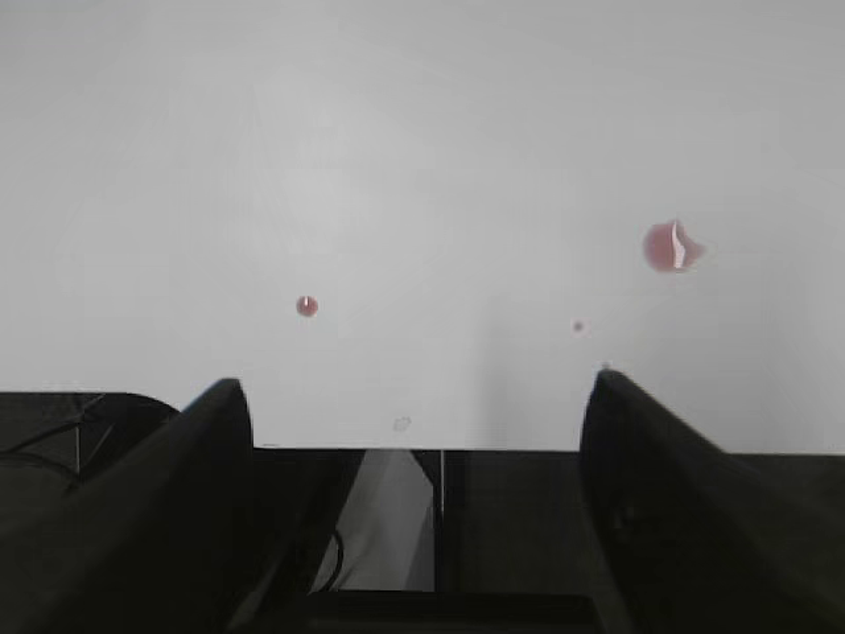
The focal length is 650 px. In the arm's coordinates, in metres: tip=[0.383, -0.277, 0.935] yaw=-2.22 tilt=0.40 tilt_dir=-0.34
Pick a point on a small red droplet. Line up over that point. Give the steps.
Small red droplet: at (306, 304)
Spot straight below the gripper: (458, 339)
Offset right in the image ≈ -0.063 m
Offset up in the image ≈ 0.014 m
Image right, in the arm's axes = (cos(yaw), sin(yaw)) = (cos(-2.22), sin(-2.22)) = (-0.605, -0.797)
Image up, in the arm's axes = (-sin(yaw), cos(yaw)) = (0.797, -0.605)
Move = offset right · image right + offset up · image up = -0.063 · (-0.605, -0.797) + 0.014 · (0.797, -0.605) = (0.049, 0.042) m
New position = tip + move = (0.383, -0.277) + (0.049, 0.042) = (0.432, -0.235) m
Length of the move = √(0.049² + 0.042²) = 0.065 m
Lined up before the move (within 0.02 m)? 0.065 ≥ 0.02, so no
